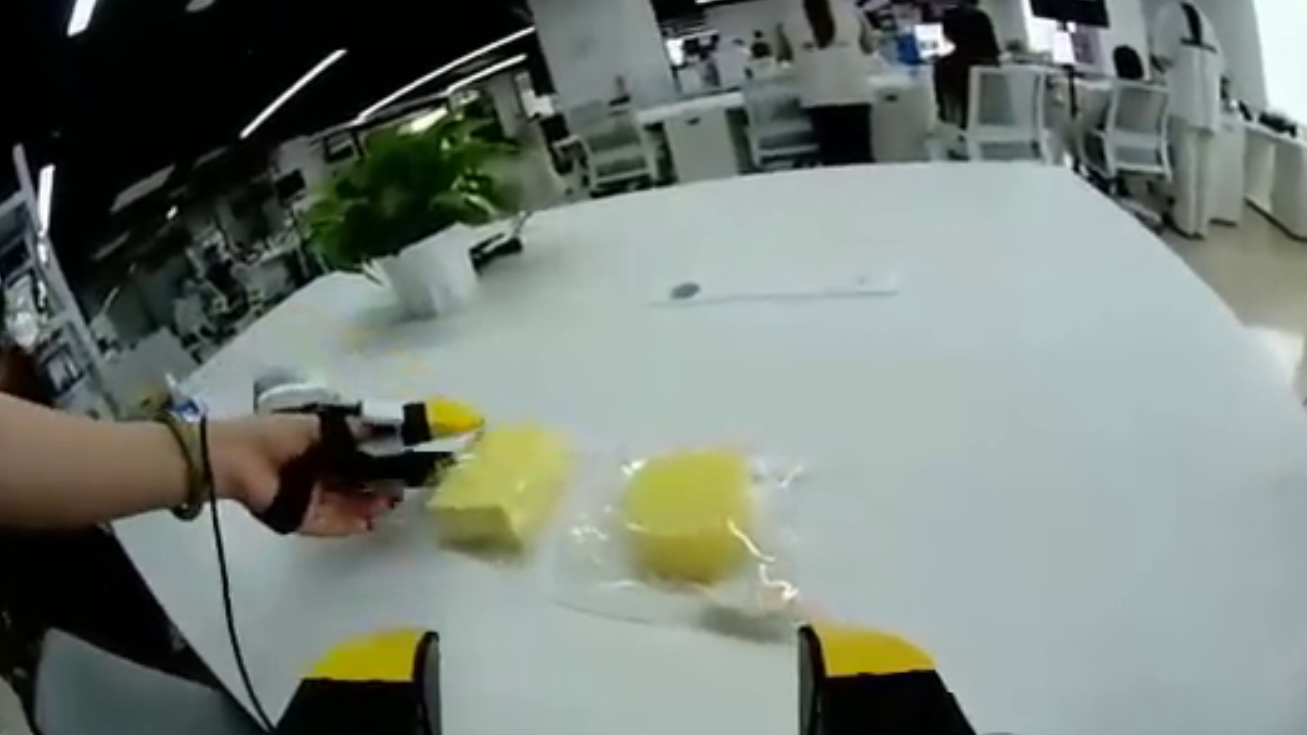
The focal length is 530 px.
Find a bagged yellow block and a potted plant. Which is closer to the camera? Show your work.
Bagged yellow block: pixel (495, 500), depth ≈ 35.0 cm
Potted plant: pixel (390, 211), depth ≈ 66.1 cm
Comparison: 35.0 < 66.1
Answer: bagged yellow block
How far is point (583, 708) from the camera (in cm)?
24.5
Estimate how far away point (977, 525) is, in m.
0.26
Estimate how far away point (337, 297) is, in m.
1.32
